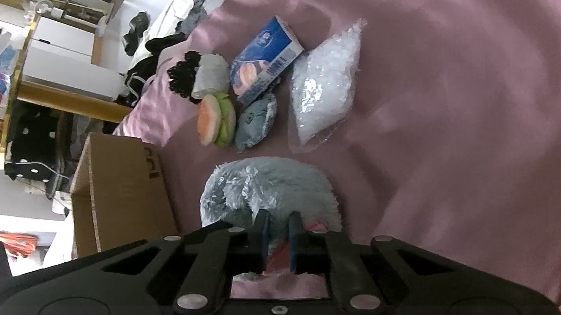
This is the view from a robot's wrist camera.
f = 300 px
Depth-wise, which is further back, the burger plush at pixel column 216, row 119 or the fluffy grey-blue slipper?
the burger plush
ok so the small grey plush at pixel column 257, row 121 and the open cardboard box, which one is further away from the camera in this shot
the open cardboard box
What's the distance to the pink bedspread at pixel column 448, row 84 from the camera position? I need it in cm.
roughly 15.0 centimeters
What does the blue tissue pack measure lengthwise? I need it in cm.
roughly 6.8 centimeters
